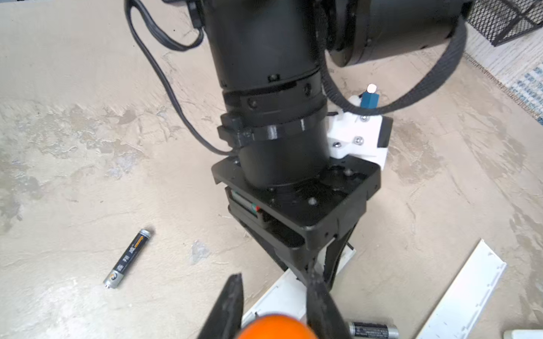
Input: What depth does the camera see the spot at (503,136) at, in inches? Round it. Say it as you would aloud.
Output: Fourteen inches
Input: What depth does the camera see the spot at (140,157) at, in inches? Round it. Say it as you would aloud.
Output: Ten inches
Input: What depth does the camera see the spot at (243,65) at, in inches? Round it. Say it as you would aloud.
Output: Five inches
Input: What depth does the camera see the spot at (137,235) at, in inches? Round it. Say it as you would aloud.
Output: Eight inches
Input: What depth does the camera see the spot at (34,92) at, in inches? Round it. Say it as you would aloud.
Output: Ten inches
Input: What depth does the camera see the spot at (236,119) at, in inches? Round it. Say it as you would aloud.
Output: Five inches
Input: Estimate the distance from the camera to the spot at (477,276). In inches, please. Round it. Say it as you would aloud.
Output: Ten inches
